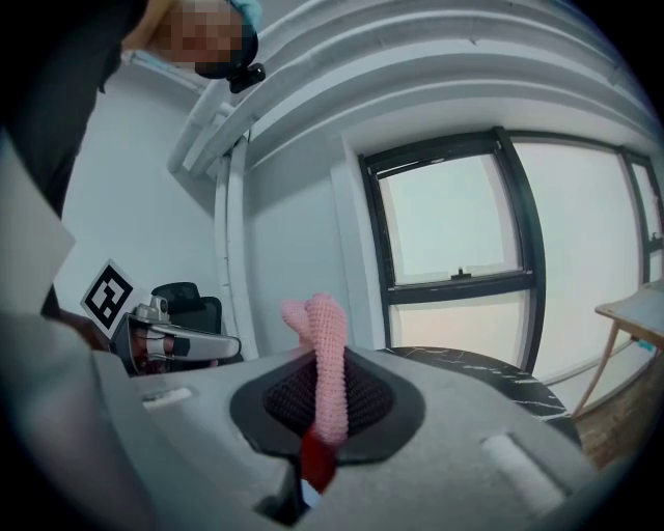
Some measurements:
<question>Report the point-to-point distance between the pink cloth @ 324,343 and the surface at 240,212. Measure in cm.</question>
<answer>93.9</answer>
